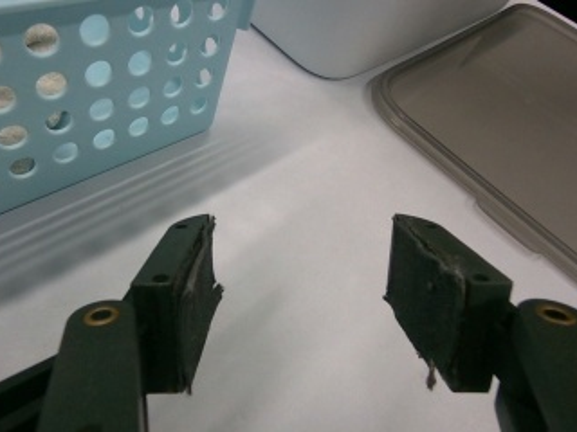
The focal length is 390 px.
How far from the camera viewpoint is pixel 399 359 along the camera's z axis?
6.22 inches

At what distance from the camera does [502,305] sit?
72mm

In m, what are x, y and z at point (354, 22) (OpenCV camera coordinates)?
(0.035, -0.105, 0.213)

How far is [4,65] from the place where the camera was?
0.100 meters

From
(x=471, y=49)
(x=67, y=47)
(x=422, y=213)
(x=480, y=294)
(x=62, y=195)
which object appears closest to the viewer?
(x=480, y=294)

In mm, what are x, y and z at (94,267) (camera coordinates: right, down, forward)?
(-72, 19, 141)

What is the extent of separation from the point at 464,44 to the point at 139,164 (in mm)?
291

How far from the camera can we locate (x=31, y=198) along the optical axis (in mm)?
145

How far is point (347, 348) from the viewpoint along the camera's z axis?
15.4 cm

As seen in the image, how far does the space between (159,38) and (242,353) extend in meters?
0.113

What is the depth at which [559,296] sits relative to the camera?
0.205 meters

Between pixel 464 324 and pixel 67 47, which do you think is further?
pixel 67 47

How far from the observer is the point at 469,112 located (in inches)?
10.78

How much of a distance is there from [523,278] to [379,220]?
81mm

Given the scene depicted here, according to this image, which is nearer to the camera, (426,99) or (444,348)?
(444,348)

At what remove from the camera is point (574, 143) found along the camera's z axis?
0.291 m

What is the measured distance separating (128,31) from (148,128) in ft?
0.157
